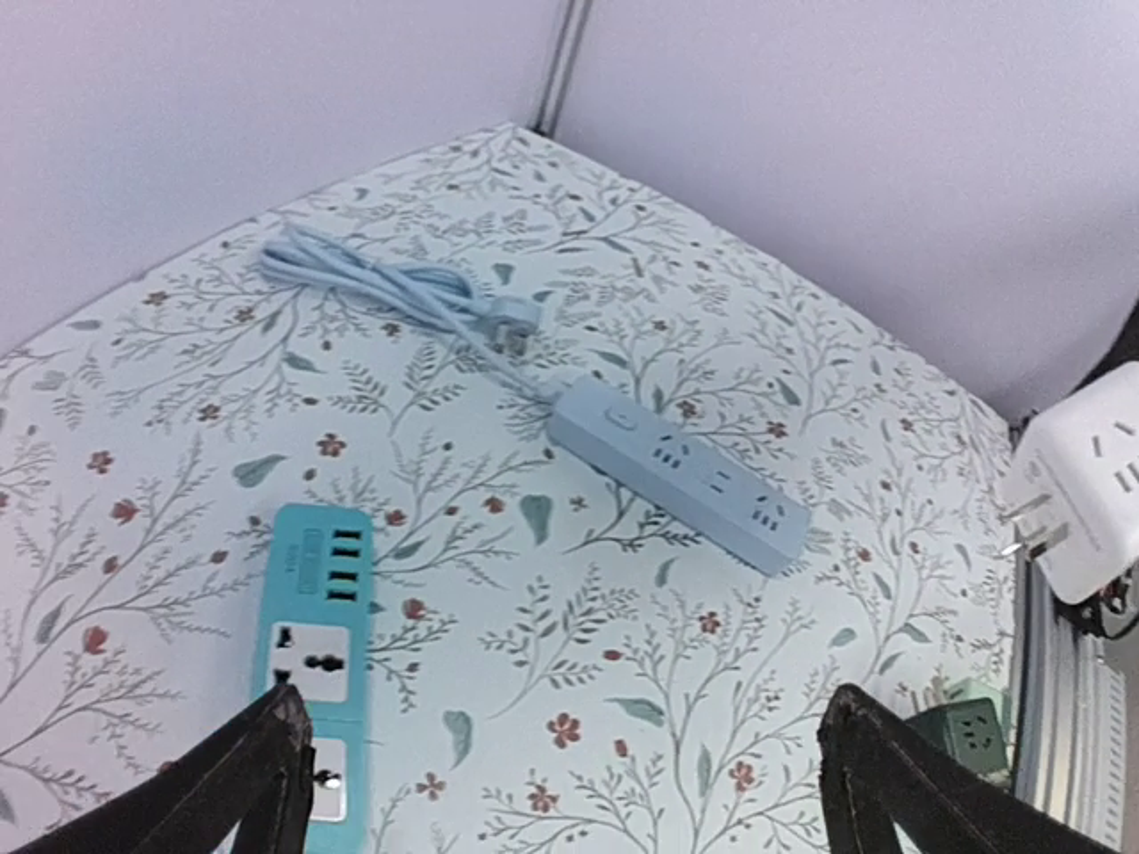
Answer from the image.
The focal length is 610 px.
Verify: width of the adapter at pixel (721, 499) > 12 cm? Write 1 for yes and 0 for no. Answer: 0
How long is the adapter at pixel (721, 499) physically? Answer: 17 cm.
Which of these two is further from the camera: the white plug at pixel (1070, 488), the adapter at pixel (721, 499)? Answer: The adapter.
